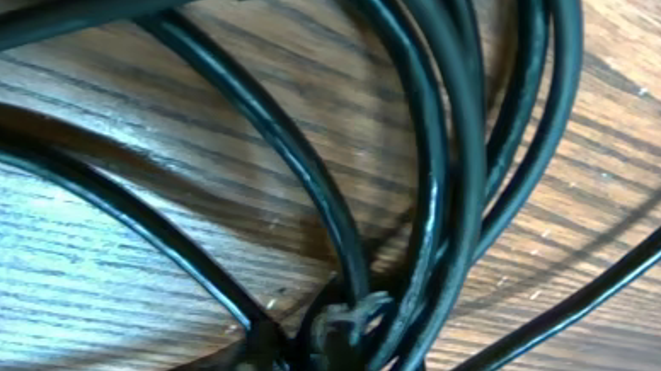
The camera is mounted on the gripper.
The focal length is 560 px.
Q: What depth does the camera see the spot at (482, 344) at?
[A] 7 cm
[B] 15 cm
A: [B] 15 cm
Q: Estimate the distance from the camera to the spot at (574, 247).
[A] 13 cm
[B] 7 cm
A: [A] 13 cm
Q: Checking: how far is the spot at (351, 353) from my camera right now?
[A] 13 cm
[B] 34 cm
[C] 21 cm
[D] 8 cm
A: [D] 8 cm
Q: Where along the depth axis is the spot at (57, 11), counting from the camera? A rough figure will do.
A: 7 cm
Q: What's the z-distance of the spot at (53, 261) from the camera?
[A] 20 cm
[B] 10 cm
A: [B] 10 cm
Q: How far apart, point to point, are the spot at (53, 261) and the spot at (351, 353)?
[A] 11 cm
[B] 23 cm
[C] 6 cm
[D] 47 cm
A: [C] 6 cm
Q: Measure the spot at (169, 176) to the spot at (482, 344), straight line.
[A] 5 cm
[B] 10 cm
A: [B] 10 cm
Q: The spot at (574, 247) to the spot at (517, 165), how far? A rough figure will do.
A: 4 cm
